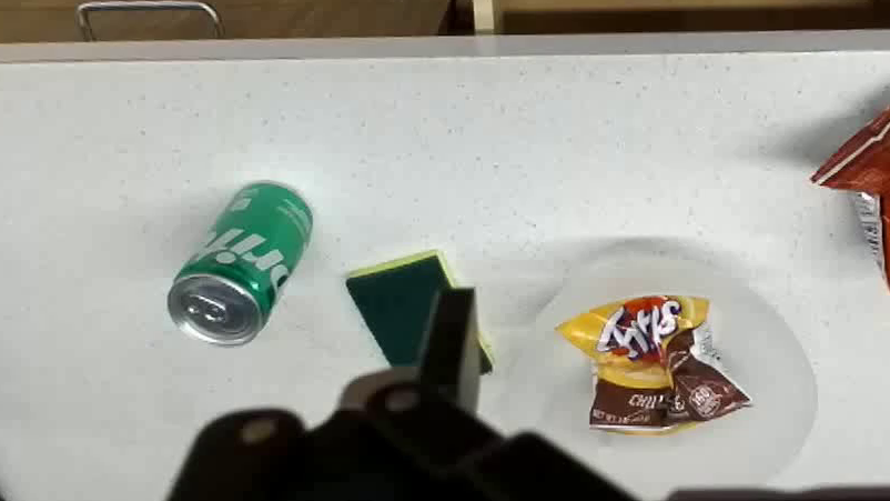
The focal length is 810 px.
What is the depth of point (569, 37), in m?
0.506
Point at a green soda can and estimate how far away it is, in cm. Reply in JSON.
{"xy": [228, 284], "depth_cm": 45.3}
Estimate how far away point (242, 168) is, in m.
0.533
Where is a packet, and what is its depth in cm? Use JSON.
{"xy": [666, 390], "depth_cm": 56.7}
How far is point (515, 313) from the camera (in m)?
0.592
